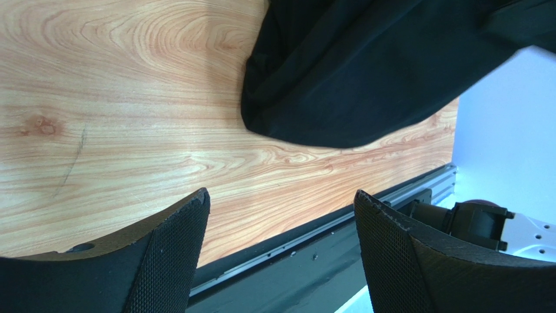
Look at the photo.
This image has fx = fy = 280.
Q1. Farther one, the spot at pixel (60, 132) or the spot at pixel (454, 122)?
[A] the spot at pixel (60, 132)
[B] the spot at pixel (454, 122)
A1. B

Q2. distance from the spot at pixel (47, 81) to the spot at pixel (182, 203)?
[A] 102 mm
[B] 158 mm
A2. A

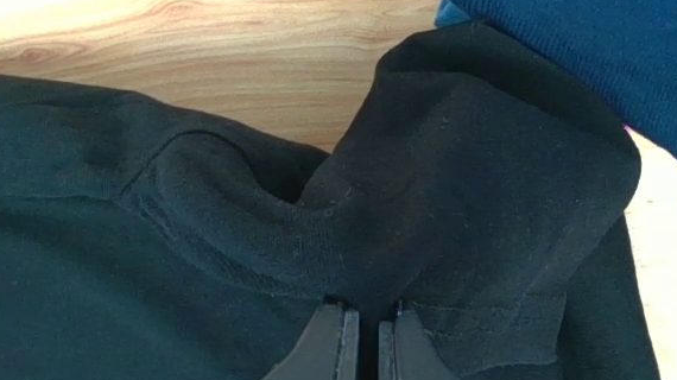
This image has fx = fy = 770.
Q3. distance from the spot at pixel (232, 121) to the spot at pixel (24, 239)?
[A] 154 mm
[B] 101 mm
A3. B

